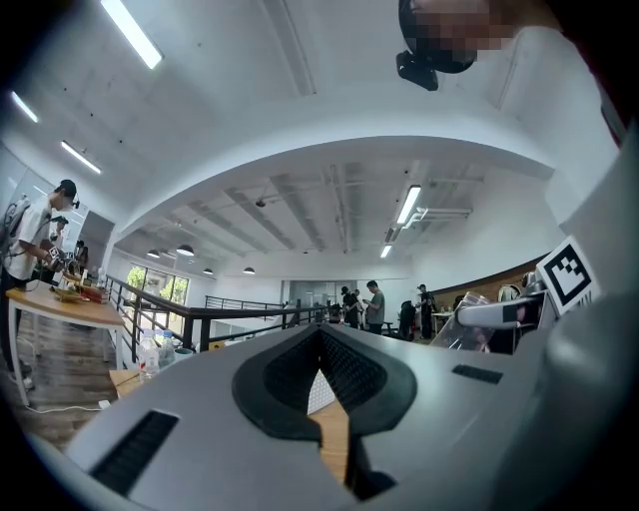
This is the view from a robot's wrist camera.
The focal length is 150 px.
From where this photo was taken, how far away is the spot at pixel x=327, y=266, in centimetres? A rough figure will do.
635 centimetres
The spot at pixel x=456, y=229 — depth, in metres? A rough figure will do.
2.89 metres
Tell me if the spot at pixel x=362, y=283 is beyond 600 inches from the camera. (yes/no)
No
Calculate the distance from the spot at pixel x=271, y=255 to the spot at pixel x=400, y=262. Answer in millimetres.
5691 millimetres
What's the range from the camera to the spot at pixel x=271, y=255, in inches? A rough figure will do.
270 inches
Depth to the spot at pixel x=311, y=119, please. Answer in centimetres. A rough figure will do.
111 centimetres
